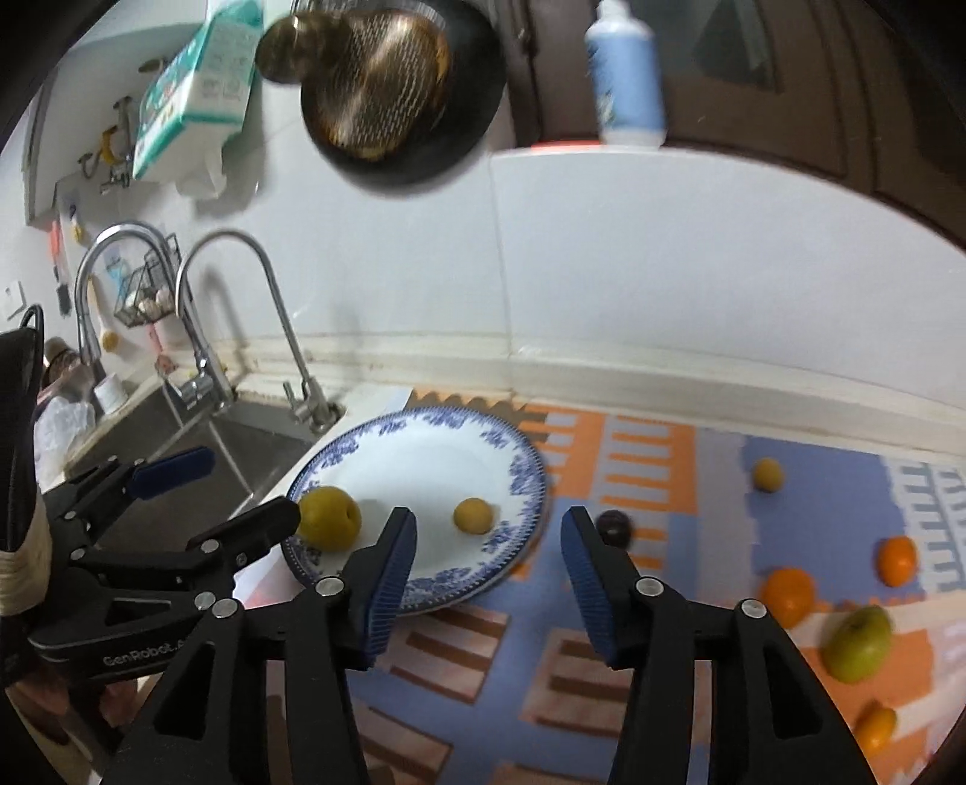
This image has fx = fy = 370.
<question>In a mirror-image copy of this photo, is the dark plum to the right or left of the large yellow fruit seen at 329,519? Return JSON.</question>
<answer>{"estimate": "left"}</answer>
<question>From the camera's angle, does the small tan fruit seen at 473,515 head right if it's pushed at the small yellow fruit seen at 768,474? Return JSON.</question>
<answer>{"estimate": "yes"}</answer>
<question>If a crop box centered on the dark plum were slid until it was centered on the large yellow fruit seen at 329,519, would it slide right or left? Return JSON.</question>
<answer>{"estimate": "left"}</answer>
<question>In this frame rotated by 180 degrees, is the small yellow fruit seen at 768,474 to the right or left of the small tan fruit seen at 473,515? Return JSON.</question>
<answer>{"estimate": "left"}</answer>
